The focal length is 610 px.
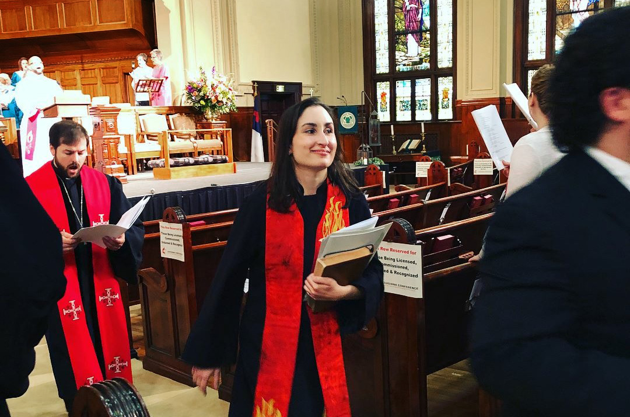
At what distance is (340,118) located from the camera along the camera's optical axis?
478 inches

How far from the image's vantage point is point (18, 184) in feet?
4.03

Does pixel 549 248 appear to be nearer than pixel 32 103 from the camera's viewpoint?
Yes

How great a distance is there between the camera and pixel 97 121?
23.8 ft

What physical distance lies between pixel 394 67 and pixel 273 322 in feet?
41.6

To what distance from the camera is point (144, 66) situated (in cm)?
1116

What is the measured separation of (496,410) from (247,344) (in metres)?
1.28

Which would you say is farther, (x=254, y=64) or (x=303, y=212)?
(x=254, y=64)

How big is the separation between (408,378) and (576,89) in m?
1.95

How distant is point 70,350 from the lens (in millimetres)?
2881

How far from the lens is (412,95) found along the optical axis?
1375 cm

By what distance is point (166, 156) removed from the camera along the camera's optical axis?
8.21 metres

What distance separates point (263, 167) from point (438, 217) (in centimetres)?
582

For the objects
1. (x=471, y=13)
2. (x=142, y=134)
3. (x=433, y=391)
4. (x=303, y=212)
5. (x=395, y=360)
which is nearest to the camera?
(x=303, y=212)

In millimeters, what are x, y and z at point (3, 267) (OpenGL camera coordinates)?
(-589, -112, -1157)

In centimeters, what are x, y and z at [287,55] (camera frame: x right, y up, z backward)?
(-60, 338, -1350)

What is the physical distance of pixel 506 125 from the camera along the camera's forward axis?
1156 cm

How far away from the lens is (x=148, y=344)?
402 cm

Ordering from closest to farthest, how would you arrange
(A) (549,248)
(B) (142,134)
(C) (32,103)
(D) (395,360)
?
(A) (549,248) → (D) (395,360) → (C) (32,103) → (B) (142,134)

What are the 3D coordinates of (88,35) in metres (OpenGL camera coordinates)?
(-4.59, 3.50, -12.42)

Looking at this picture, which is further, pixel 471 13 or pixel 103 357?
pixel 471 13

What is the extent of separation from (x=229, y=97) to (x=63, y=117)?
4978mm

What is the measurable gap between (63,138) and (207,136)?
8.30 metres
